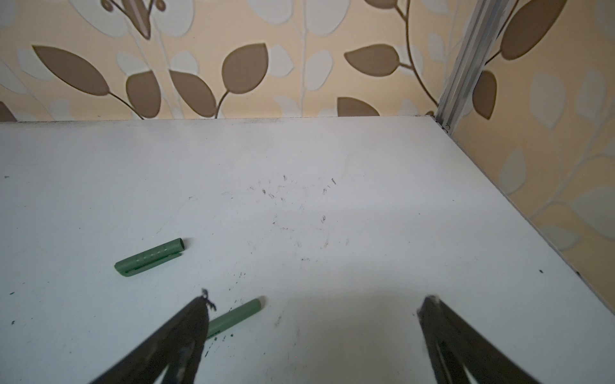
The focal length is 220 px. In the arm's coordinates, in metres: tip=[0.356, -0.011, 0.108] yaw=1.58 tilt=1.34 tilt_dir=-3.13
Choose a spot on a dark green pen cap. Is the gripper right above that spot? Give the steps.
Dark green pen cap: at (161, 253)
Where the gripper would land: (310, 370)
Gap right in the image ≈ -0.151 m
Gap up in the image ≈ 0.086 m
Image right, in the arm's axes = (cos(yaw), sin(yaw)) = (cos(1.58), sin(1.58)) = (-0.009, 1.000)
Image up, in the arm's axes = (-sin(yaw), cos(yaw)) = (-1.000, -0.009)
Move = gap right * image right + gap up * image up = -0.151 * (-0.009, 1.000) + 0.086 * (-1.000, -0.009) = (-0.085, -0.152) m
Goal = tip + move = (0.356, -0.011) + (-0.085, -0.152) = (0.271, -0.163) m
Distance to move = sqrt((-0.085)^2 + (-0.152)^2) = 0.174 m
Lined up (within 0.02 m)? 0.174 >= 0.02, so no
